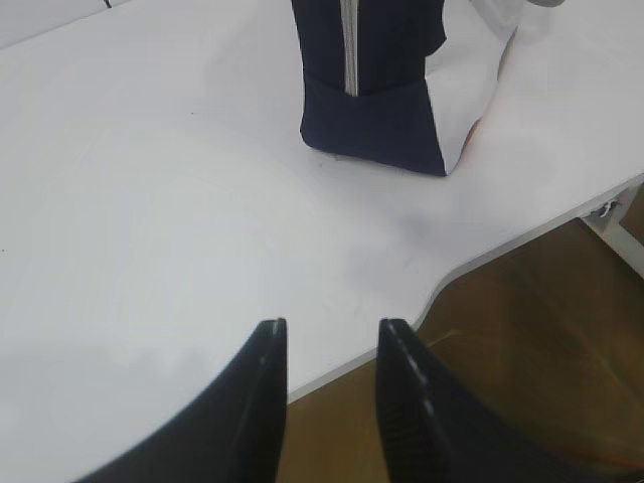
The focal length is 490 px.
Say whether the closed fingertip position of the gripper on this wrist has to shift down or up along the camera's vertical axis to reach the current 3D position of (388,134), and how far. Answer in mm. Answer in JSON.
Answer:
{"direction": "up", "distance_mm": 103}

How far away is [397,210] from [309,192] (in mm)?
80

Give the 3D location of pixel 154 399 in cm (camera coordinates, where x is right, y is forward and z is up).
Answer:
(-11.5, 34.3, -12.0)

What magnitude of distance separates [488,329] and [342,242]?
2.958 feet

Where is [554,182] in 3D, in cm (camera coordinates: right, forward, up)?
(18.6, 39.8, 3.4)

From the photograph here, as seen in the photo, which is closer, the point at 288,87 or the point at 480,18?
the point at 480,18

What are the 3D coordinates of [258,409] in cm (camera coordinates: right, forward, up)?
(-1.0, 8.1, -3.0)

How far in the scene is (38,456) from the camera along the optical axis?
1.091 ft

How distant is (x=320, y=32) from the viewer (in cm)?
35.1

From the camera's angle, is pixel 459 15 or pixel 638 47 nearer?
pixel 459 15

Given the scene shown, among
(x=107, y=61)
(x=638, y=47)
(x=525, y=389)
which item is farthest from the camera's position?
(x=525, y=389)

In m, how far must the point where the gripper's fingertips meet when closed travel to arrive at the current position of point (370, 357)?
0.24

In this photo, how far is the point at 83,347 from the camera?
1.237ft

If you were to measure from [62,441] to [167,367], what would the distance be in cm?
8.0

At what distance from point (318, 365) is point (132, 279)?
0.575ft

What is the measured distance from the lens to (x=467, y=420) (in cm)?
7.6

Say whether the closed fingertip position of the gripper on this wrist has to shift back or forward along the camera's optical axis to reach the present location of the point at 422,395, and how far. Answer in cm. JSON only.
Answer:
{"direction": "back", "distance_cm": 3.8}

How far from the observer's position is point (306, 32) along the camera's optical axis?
0.36 m

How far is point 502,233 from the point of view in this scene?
1.240ft

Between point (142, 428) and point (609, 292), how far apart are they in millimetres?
1154

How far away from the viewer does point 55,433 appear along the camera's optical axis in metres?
0.34

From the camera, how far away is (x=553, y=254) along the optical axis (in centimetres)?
125.3

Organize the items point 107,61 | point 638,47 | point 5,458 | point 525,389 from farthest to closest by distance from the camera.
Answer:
point 525,389 > point 107,61 > point 638,47 > point 5,458

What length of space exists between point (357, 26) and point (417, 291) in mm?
187

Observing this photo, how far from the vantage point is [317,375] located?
0.34m

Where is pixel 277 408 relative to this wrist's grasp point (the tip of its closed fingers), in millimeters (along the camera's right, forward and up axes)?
(-11, -19, -6)
